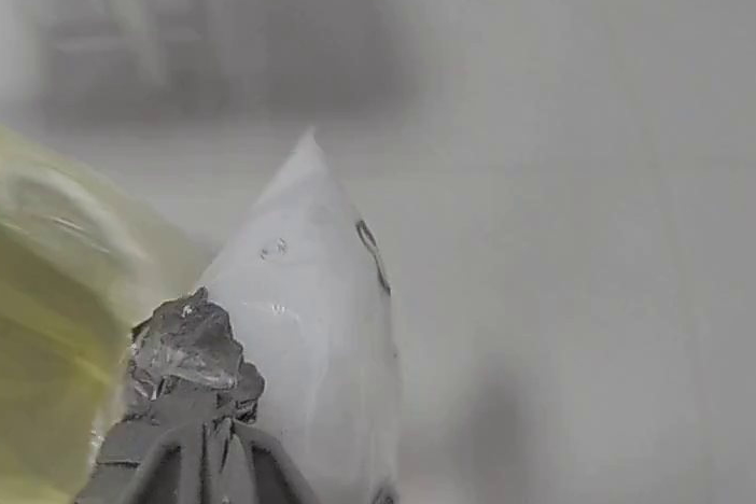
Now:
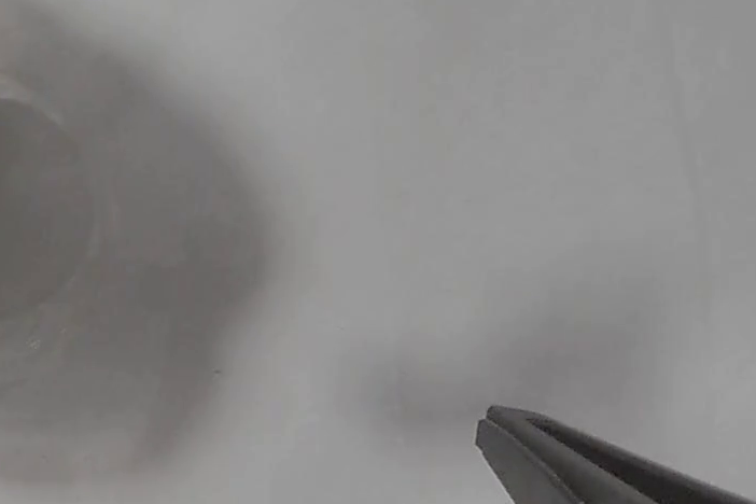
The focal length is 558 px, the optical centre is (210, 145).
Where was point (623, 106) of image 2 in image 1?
[640, 349]
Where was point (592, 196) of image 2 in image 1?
[610, 418]
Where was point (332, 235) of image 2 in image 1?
[419, 443]
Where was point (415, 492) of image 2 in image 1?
out of view
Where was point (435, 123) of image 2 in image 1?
[496, 368]
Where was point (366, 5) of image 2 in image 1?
[454, 283]
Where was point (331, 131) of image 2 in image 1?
[424, 373]
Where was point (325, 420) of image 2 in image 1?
out of view
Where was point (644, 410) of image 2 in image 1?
out of view
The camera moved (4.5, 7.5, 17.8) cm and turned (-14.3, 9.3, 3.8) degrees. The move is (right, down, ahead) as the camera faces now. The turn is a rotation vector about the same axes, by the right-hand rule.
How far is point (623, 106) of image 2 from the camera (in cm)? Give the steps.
Same point in image 1: (640, 349)
Lens distortion: too large to triangulate
Depth by eye ≈ 33.1 cm
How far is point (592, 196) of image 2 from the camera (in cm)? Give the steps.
Same point in image 1: (610, 418)
Lens distortion: too large to triangulate
Depth by eye ≈ 32.1 cm
